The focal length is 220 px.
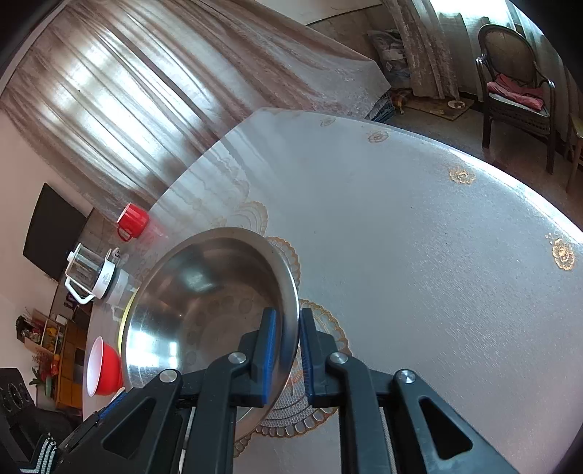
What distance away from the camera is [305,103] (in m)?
1.261

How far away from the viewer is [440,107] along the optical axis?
1.260 meters

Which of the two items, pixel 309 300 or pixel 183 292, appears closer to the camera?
pixel 309 300

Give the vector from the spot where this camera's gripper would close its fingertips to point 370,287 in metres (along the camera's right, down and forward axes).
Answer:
(0.060, -0.013, 0.024)

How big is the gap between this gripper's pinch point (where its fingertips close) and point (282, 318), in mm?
9

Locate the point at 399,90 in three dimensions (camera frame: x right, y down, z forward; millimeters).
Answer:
(1082, -1579, 1518)

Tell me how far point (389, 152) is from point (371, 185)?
0.057m

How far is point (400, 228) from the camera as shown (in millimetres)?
163

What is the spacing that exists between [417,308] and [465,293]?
0.037 metres

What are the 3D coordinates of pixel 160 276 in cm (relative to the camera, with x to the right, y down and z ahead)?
(-12.4, 2.1, 19.5)

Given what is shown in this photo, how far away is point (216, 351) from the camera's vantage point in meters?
0.173

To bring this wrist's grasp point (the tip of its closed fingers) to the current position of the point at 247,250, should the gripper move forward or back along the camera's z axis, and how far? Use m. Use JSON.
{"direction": "forward", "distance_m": 0.041}

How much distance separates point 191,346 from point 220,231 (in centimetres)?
11.2

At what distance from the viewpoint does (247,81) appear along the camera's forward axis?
47.67 inches

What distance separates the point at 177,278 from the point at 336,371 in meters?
0.180

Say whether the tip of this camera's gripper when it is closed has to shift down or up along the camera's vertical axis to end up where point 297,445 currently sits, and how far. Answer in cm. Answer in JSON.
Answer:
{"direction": "down", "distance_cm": 9.4}

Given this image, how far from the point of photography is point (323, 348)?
8.7 centimetres

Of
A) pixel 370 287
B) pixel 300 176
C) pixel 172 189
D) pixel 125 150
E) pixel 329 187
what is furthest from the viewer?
pixel 125 150

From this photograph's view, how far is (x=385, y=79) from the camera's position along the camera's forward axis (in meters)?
1.263

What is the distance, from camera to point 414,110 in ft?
4.707

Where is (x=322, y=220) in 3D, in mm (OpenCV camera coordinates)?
(34, -33, 213)

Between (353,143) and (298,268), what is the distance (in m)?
0.180

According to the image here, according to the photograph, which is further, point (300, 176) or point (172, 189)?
point (172, 189)

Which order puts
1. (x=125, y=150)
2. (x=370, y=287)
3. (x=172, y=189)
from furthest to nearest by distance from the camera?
(x=125, y=150), (x=172, y=189), (x=370, y=287)

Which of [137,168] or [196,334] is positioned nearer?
[196,334]

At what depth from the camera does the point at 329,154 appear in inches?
10.46

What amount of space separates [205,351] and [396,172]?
24.8cm
